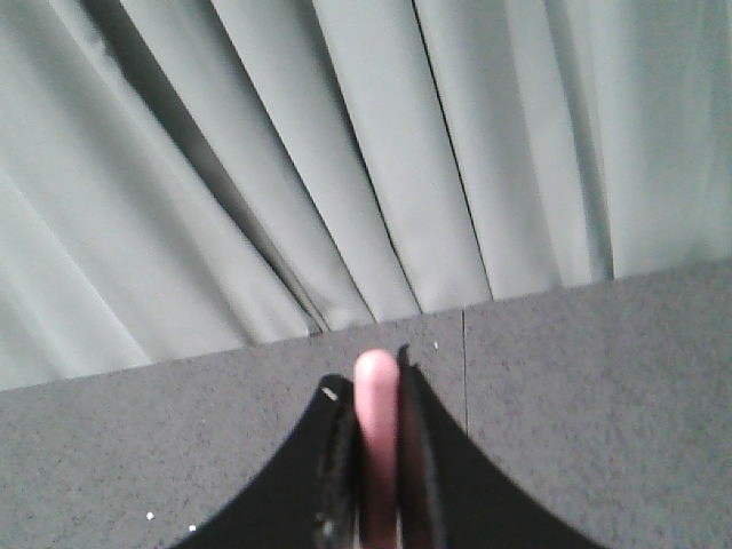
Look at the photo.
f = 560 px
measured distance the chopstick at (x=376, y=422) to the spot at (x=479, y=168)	401 millimeters
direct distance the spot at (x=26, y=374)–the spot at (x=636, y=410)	652 millimeters
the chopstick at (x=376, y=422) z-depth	93 millimeters
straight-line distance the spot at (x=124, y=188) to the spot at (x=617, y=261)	453 millimeters
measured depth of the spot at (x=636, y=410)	386 millimeters
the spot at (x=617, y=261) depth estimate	505 millimeters
